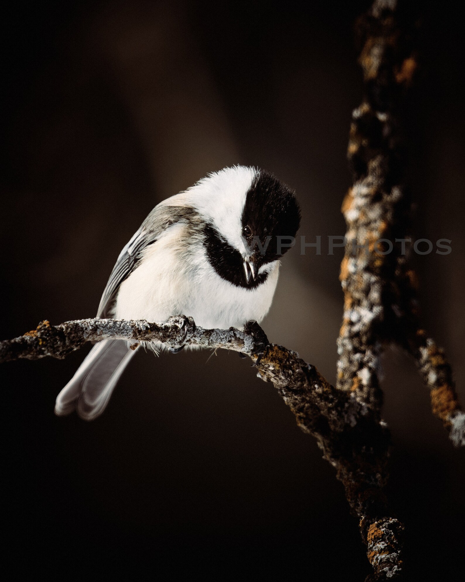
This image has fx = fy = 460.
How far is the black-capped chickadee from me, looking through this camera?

6.3 in, roughly.

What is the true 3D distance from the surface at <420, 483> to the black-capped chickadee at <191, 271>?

Roughly 5.8 in in a straight line.

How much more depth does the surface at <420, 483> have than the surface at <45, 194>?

It's 1.1 in farther away.

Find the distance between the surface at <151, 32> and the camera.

Somewhere near 7.6 in.

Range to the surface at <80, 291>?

About 7.5 in from the camera.

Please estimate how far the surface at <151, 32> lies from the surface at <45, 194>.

About 3.2 in.

